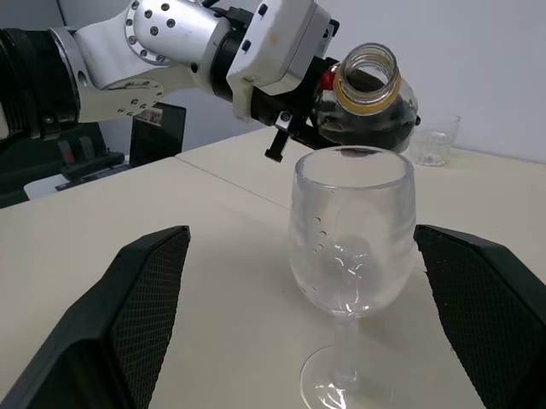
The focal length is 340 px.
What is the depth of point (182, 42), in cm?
21.4
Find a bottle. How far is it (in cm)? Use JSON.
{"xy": [364, 101], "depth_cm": 17.3}
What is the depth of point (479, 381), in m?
0.073
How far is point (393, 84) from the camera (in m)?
0.168
